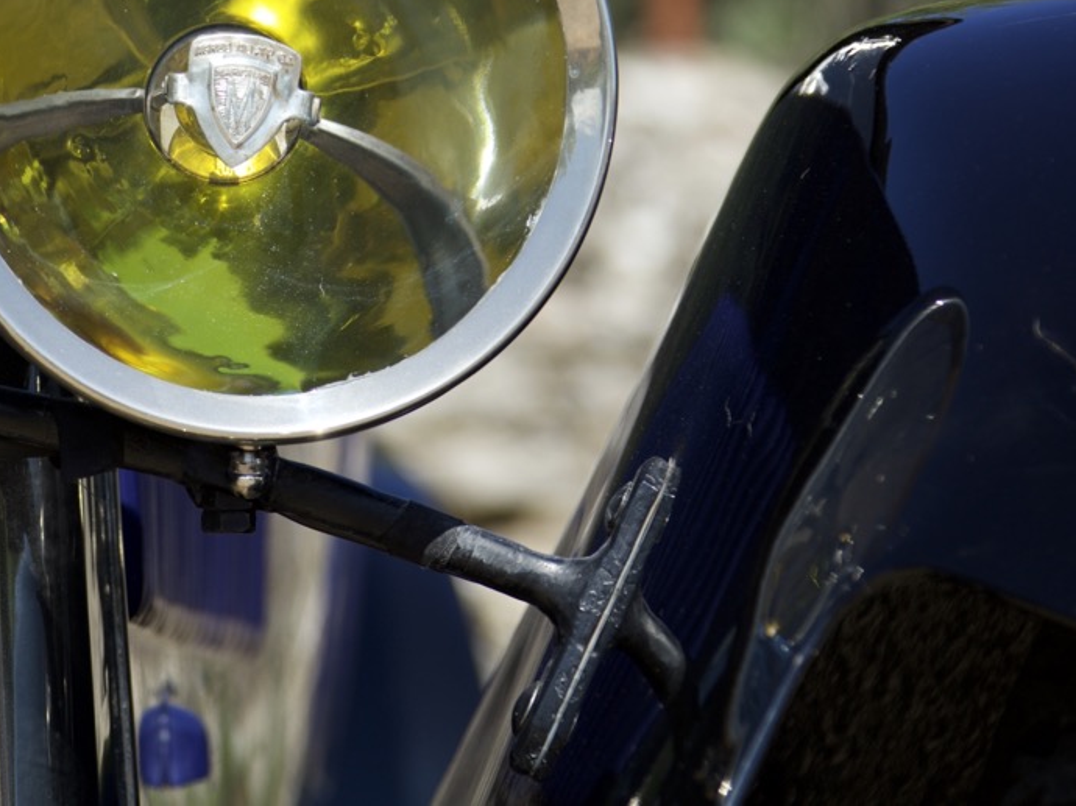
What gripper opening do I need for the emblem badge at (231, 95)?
59 millimeters
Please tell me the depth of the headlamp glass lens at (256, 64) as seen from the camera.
1158 millimeters
